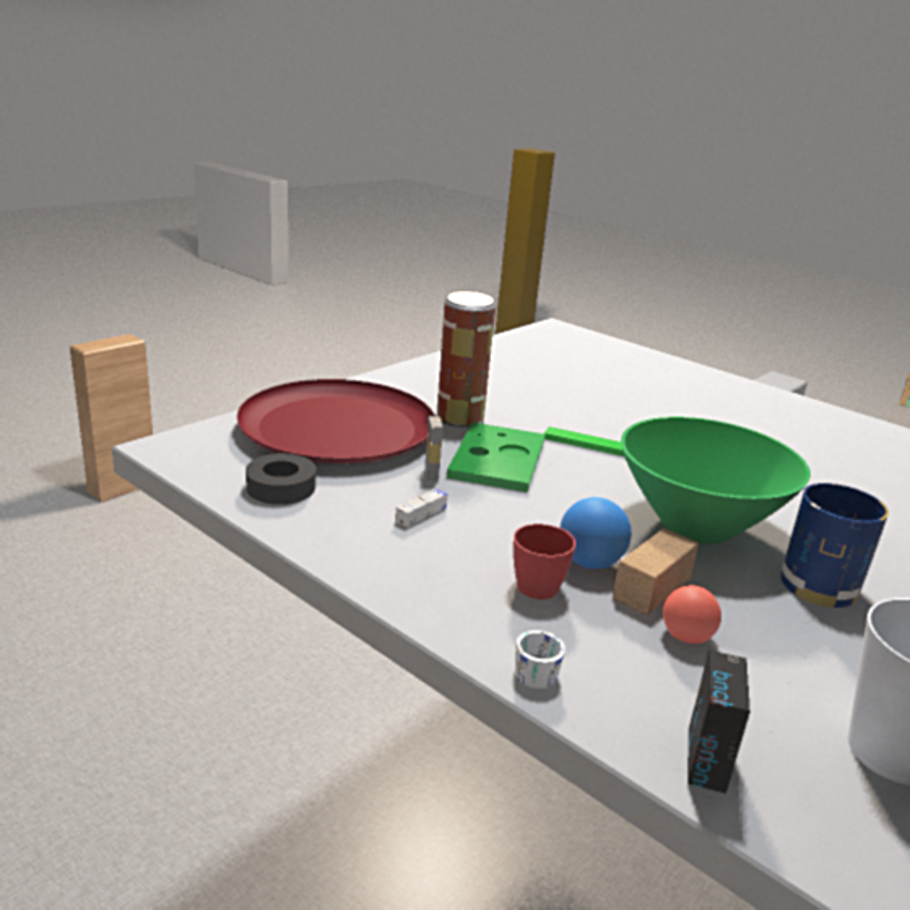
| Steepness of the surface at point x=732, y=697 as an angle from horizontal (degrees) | 1 |
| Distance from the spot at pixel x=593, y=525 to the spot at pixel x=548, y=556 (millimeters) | 57 |
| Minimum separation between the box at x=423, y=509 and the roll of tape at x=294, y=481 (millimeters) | 83 |
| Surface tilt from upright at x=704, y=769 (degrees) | 0 |
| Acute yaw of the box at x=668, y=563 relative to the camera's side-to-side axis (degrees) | 50 |
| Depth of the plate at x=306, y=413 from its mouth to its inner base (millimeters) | 14 |
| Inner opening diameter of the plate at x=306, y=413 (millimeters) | 198 |
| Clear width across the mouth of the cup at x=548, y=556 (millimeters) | 44 |
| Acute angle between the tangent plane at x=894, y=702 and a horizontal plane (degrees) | 82 |
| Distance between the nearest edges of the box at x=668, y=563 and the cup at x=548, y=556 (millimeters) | 34 |
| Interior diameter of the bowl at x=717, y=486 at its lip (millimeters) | 150 |
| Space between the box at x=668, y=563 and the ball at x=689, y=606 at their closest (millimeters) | 13 |
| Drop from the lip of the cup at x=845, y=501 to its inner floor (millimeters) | 72 |
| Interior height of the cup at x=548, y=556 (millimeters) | 38 |
